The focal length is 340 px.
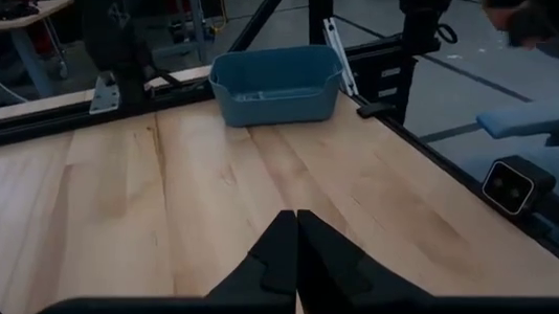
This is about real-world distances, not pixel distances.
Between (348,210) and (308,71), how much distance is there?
0.308m

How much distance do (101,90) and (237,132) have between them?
1.045 feet

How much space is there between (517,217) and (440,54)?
3.082 metres

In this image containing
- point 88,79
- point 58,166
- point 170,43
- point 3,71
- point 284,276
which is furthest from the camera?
point 170,43

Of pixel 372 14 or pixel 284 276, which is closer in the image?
pixel 284 276

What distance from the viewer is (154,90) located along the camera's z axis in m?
0.630

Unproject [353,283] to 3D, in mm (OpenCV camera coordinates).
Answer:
(13, 23, 62)

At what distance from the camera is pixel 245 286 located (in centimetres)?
5.9

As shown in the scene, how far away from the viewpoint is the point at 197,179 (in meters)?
0.441

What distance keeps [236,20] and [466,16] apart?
8.382 feet

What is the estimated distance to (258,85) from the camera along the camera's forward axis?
609mm

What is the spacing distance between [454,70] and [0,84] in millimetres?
3446

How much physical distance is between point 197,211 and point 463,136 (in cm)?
196.2

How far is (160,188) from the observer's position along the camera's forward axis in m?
0.429

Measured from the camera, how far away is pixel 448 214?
0.365 metres

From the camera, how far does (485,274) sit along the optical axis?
30.2 centimetres

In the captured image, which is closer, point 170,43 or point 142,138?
point 142,138

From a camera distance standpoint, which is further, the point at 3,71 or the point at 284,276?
the point at 3,71

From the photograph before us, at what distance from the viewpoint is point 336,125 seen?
530 millimetres

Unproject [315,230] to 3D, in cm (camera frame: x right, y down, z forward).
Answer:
(0.9, 1.9, 8.8)

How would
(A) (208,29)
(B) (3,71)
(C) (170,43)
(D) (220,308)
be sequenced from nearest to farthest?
1. (D) (220,308)
2. (B) (3,71)
3. (C) (170,43)
4. (A) (208,29)

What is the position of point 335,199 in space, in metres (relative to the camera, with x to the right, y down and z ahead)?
(0.064, 0.049, 0.393)

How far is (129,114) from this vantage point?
0.599 metres
